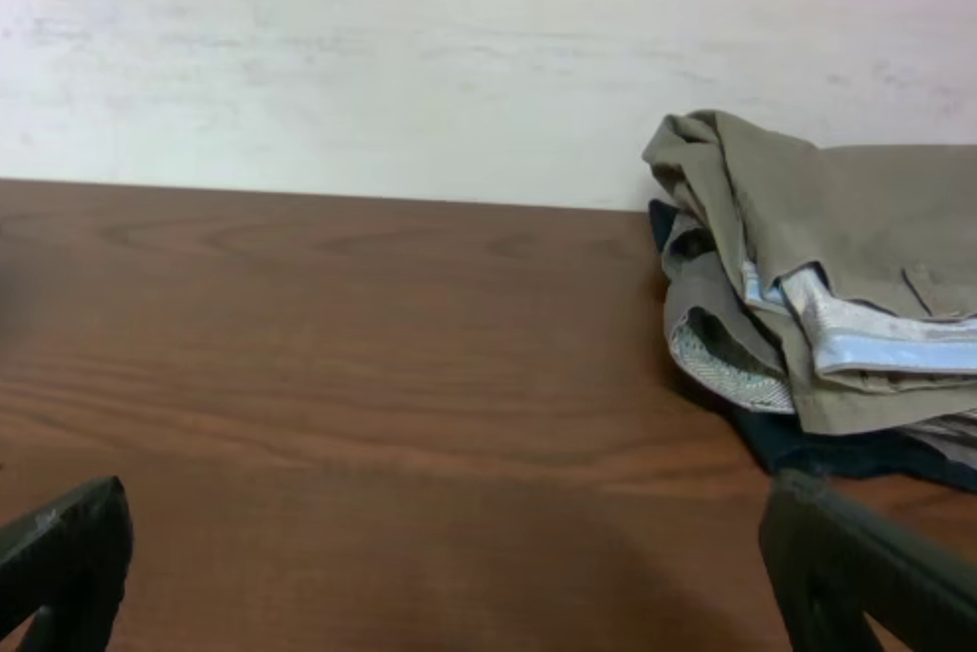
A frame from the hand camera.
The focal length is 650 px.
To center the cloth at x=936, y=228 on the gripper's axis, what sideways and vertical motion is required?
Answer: right: 30.1 cm, then down: 5.5 cm
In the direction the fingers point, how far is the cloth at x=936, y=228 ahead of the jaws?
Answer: about 30.0 cm
